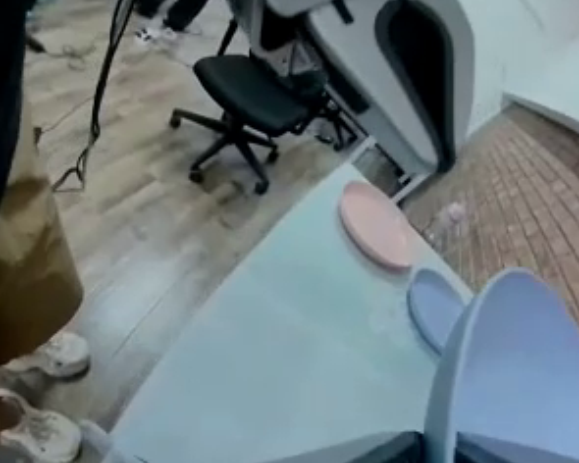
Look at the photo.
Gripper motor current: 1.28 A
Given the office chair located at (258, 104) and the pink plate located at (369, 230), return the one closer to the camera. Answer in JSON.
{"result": "pink plate"}

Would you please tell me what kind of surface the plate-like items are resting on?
They are resting on a smooth, pale tabletop.

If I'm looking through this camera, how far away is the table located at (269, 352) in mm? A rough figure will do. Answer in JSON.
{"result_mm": 397}

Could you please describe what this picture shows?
A tilted view of a room shows a pale tabletop with pink and bluish plate-like items on it, a wheeled chair on a wood-look floor, and part of a person standing at the left.

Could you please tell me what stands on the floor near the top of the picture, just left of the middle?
It is a black office chair on a wheeled base.

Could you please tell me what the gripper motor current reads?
The gripper motor current reads 1.28 A.

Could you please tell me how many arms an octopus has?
An octopus has eight arms.

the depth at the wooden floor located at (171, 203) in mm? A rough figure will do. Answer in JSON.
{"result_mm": 1452}

